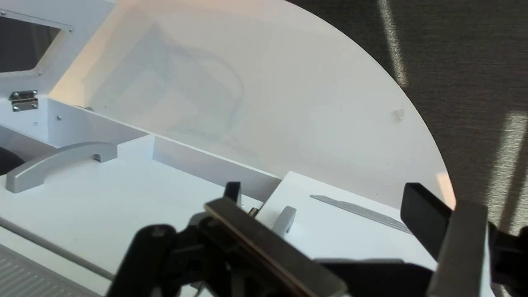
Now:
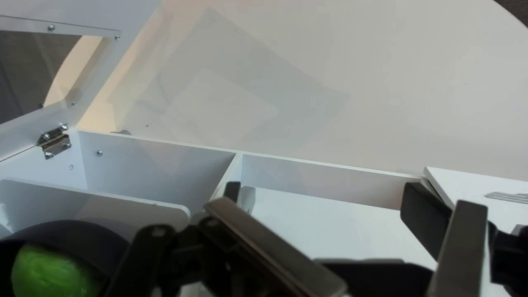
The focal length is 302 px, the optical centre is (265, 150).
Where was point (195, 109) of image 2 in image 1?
[139, 98]
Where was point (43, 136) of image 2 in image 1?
[13, 93]
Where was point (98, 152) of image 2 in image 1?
[58, 117]
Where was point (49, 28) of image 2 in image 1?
[2, 13]
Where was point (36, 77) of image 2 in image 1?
[4, 48]
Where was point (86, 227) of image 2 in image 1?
[2, 150]
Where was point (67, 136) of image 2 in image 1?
[36, 99]
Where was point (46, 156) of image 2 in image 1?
[13, 109]
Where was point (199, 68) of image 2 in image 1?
[145, 67]
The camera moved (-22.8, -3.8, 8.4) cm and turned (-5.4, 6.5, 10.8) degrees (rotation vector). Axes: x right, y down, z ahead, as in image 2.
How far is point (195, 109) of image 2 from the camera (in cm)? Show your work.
In image 1: (139, 98)
Lens distortion: small
Without the rotation = (139, 98) rotated by (5.4, -6.5, -10.8) degrees = (83, 94)
Shift in x = 83 - 195 = -112 px
Pixels from centre = 83 - 265 = -182 px
Depth = (focal length × move right - pixels from centre × move ahead) / shift = (302 × (-22.8) - (-182) × 8.4) / (-112) = (-6885.6 - (-1528.8)) / (-112) = -5356.8 / (-112) = 47.8 cm
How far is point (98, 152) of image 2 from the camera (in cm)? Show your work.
In image 1: (58, 117)
Lens distortion: small
Without the rotation = (58, 117) rotated by (5.4, -6.5, -10.8) degrees = (-5, 131)
Shift in x = -5 - 98 = -103 px
Pixels from centre = -5 - 265 = -270 px
Depth = (focal length × move right - pixels from centre × move ahead) / shift = (302 × (-22.8) - (-270) × 8.4) / (-103) = (-6885.6 - (-2268)) / (-103) = -4617.6 / (-103) = 44.8 cm
